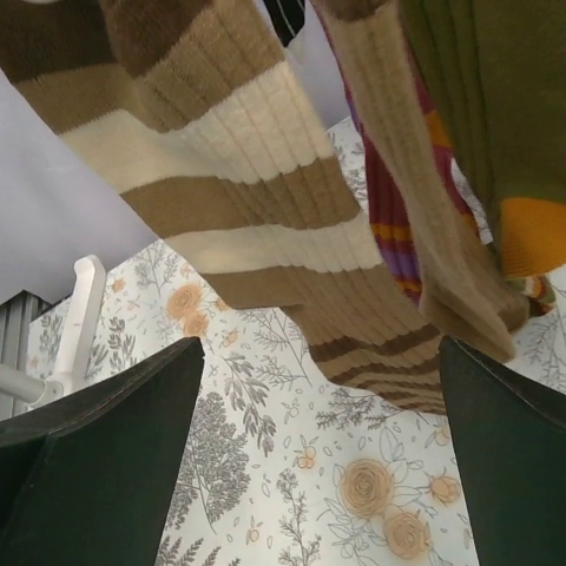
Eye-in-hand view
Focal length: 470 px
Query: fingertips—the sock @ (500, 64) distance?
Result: 0.120 meters
